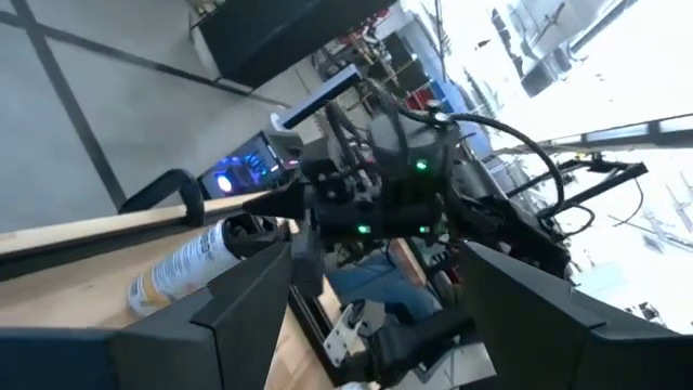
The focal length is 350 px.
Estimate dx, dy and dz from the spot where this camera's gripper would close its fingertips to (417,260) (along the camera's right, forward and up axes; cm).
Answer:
(35.5, 176.1, -31.4)

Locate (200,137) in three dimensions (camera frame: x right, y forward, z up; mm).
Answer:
(-941, 2224, 387)

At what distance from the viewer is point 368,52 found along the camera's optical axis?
4659mm

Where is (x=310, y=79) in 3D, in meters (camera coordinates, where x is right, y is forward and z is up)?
(-0.532, 4.839, 1.633)

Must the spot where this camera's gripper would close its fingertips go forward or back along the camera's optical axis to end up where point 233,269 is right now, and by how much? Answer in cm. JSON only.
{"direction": "back", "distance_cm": 2.6}

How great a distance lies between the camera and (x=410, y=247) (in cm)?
181.7

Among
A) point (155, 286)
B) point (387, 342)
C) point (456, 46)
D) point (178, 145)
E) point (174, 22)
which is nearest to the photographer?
point (155, 286)

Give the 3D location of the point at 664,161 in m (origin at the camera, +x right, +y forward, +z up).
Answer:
(3.409, 3.747, 0.388)

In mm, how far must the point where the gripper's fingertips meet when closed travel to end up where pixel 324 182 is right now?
207

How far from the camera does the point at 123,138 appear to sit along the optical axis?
5.434ft

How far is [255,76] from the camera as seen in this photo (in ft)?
9.765

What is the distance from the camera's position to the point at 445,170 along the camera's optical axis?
0.989ft

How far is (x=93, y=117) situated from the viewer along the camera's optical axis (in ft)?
5.141

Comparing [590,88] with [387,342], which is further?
[590,88]

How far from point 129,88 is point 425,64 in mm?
3650

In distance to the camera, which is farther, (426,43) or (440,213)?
(426,43)

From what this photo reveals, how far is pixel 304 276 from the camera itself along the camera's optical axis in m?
0.287

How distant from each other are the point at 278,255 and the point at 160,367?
0.049 metres

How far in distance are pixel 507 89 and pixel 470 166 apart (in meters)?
4.590

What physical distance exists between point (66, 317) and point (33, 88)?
153.3 centimetres

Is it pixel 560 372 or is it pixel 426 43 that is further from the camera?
pixel 426 43

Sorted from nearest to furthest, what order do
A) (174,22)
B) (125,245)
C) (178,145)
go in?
(125,245) → (178,145) → (174,22)

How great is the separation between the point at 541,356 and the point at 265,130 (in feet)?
6.024

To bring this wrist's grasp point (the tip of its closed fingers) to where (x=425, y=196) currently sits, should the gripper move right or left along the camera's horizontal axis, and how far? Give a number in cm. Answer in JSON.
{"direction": "right", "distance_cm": 5.8}

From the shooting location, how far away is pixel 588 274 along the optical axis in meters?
4.381

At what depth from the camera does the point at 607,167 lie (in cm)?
167.2

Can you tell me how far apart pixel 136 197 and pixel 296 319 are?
1.120 ft
